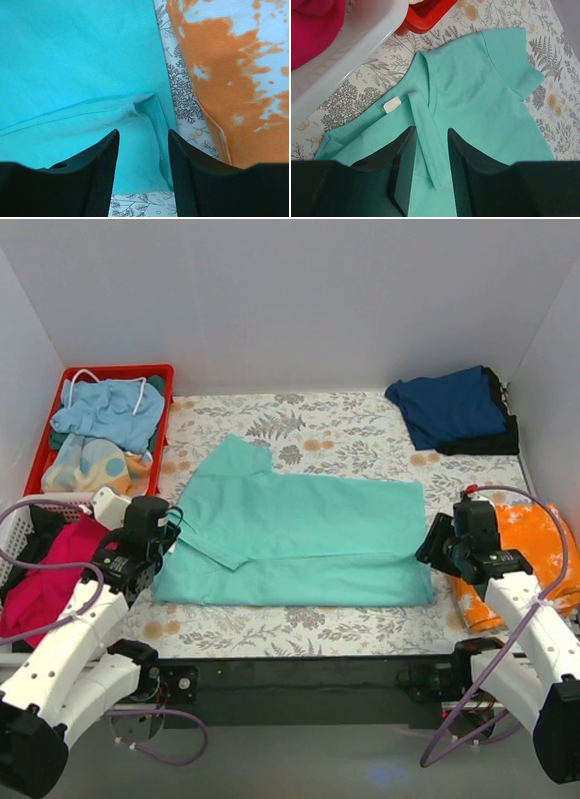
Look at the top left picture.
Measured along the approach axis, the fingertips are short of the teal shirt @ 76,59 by 100 mm.
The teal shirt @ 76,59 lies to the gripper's left.
